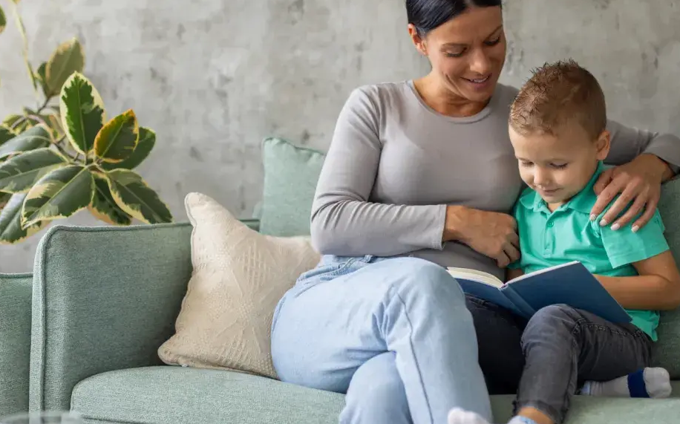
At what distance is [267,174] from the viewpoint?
2.31 metres

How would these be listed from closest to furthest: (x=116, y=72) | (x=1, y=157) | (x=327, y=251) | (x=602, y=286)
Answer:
1. (x=602, y=286)
2. (x=327, y=251)
3. (x=1, y=157)
4. (x=116, y=72)

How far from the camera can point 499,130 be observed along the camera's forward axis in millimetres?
1882

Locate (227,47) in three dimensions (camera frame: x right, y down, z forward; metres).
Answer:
(-0.33, -0.48, 2.67)

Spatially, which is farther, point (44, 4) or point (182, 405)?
point (44, 4)

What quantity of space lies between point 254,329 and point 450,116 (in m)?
0.60

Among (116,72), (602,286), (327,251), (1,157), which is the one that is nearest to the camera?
(602,286)

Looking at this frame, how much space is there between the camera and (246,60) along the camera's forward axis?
264cm

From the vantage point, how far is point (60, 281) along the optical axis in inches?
68.2

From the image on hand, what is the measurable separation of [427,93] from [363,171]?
239 millimetres

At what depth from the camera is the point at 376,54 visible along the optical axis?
8.20 ft

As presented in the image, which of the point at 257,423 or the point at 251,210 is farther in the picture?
the point at 251,210

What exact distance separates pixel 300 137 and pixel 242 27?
37cm

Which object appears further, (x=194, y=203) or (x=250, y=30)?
(x=250, y=30)

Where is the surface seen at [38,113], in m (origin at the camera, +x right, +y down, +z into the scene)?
(-0.89, -0.29, 2.69)

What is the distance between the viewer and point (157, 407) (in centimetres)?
160

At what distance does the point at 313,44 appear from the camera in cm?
256

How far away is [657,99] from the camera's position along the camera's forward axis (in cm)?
224

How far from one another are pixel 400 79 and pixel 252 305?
89 cm

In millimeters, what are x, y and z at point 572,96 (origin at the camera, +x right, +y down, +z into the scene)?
(421, -207, 1650)

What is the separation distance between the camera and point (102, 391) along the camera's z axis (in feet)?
5.49

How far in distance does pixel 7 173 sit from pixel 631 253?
1.48 metres

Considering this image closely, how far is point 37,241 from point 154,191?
2.15 ft
